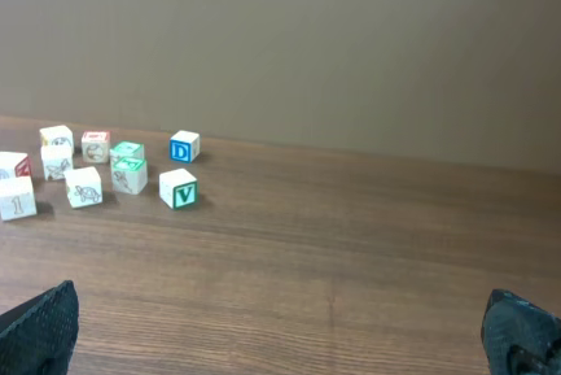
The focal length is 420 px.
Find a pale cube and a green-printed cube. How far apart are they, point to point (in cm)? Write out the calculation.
Pale cube: pixel (13, 188), depth ≈ 39.8 cm
Green-printed cube: pixel (131, 168), depth ≈ 45.3 cm
Difference in the image plane ≈ 9.6 cm
Depth difference = 45.3 - 39.8 = 5.5 cm
Straight-line distance = √(difference in the image plane² + depth difference²) = √(9.6² + 5.5²) = 11.1 cm
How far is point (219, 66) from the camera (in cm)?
58.8
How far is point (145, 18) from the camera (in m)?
0.560
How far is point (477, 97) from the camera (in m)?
0.602
